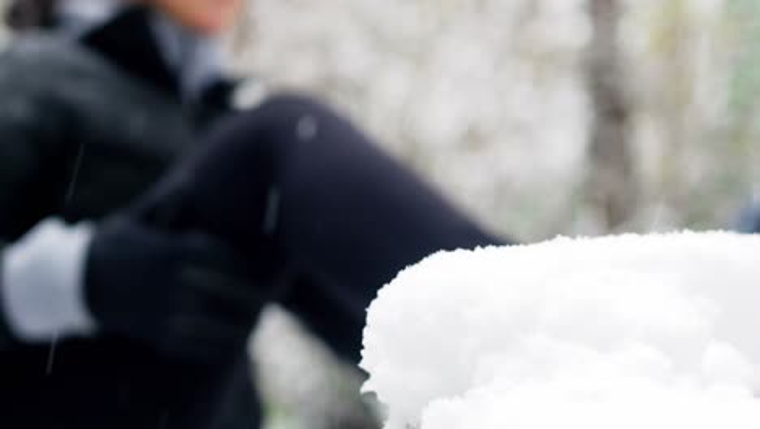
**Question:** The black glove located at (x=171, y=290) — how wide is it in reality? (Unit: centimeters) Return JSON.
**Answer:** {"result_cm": 12.1}

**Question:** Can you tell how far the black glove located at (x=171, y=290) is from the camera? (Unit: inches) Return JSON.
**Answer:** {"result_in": 64.0}

